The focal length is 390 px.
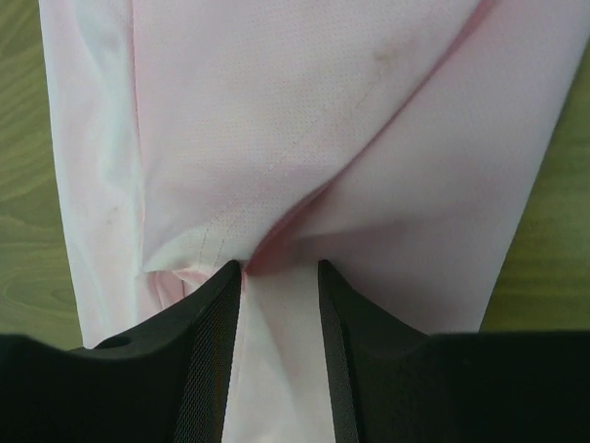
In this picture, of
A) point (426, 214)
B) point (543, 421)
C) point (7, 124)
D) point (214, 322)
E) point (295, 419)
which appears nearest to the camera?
point (543, 421)

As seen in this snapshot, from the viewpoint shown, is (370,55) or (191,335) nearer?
(191,335)

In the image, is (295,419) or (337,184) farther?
(295,419)

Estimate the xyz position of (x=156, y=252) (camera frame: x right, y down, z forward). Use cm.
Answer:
(-6.4, 1.4, 17.8)

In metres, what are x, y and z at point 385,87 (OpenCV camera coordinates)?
(0.026, -0.039, 0.111)

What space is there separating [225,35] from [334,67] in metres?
0.043

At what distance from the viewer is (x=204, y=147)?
14.6 cm

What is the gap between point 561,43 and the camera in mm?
93

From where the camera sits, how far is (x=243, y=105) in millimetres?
134

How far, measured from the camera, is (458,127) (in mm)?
108

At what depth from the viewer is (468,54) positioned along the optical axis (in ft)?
0.333

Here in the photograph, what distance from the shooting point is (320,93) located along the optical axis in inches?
4.70

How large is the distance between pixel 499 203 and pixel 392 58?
5.1 centimetres

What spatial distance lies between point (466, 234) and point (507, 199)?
0.015 m

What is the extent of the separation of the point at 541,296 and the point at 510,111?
0.179ft

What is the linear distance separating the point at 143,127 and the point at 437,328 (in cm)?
13.9

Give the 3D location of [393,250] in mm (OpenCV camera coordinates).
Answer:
(33, 10, 128)

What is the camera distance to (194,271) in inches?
6.96

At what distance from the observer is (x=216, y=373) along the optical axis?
0.100 metres

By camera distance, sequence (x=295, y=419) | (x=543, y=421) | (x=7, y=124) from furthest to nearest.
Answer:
(x=7, y=124)
(x=295, y=419)
(x=543, y=421)

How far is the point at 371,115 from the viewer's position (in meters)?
0.115

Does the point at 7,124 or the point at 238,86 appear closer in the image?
the point at 238,86

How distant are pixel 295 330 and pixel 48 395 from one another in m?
0.127
